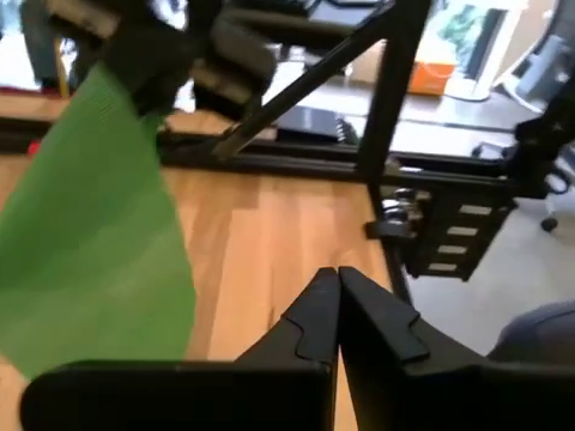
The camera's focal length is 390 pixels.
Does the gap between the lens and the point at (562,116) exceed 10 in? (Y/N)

Y.

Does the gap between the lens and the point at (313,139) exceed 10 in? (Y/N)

Y.

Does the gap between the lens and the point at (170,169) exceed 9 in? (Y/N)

Y.

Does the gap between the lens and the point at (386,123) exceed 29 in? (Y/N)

N.

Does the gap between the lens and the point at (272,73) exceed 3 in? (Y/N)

Y.

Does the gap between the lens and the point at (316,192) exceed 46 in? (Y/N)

N.

